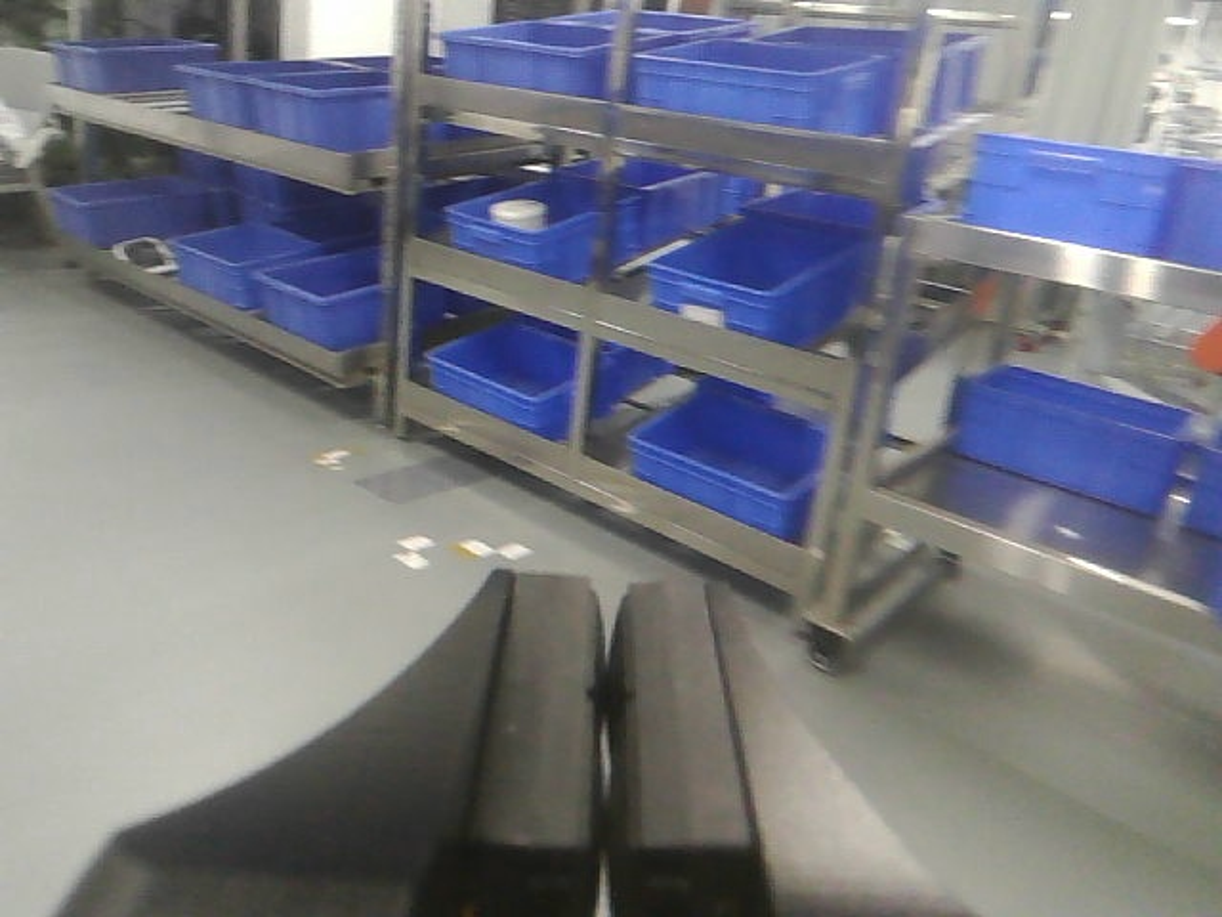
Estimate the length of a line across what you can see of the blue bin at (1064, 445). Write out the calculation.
Physical size ≈ 22.3 cm
Opposite edges: (1053, 483), (1082, 384)
Size in pixels = √((1082 - 1053)² + (483 - 384)²) = 103 px
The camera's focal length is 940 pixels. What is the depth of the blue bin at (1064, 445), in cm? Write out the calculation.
Depth = focal length × physical size / size in pixels = 940 × 22.3 / 103 = 203.5 cm
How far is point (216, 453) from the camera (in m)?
2.341
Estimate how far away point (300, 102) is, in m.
2.456
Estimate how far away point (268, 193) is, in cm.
315.0
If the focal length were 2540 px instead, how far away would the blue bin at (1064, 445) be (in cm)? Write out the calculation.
Depth = focal length × physical size / size in pixels = 2540 × 22.3 / 103 = 549.9 cm
